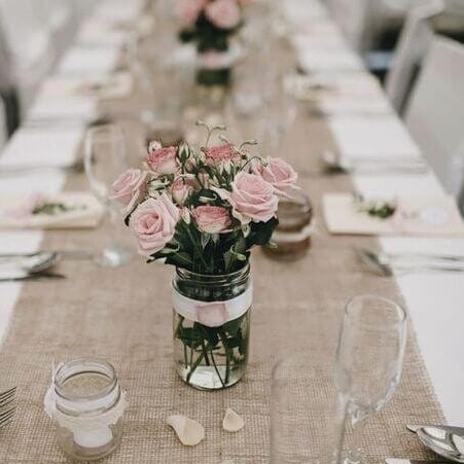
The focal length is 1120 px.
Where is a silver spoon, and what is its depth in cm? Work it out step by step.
Location: (371, 164)
Edge pixels: (321, 161), (426, 166)
Apparent size = √((426 - 321)² + (166 - 161)²) = 105 px
Actual size ≈ 16.0 cm
Depth = focal length · actual size / apparent size = 1120 · 16.0 / 105 = 170.7 cm
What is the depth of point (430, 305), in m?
1.318
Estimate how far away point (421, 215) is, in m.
1.516
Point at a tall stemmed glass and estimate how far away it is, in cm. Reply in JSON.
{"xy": [366, 381], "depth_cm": 103.6}
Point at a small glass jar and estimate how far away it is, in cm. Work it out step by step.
Location: (211, 327)
Edge pixels: (209, 389), (213, 275)
Apparent size = √((213 - 209)² + (389 - 275)²) = 114 px
Actual size ≈ 11.6 cm
Depth = focal length · actual size / apparent size = 1120 · 11.6 / 114 = 114.0 cm
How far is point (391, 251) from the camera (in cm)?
143.4
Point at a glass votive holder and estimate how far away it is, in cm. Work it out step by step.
Location: (87, 408)
Edge pixels: (84, 358), (90, 460)
Apparent size = √((90 - 84)² + (460 - 358)²) = 102 px
Actual size ≈ 9.9 cm
Depth = focal length · actual size / apparent size = 1120 · 9.9 / 102 = 108.7 cm
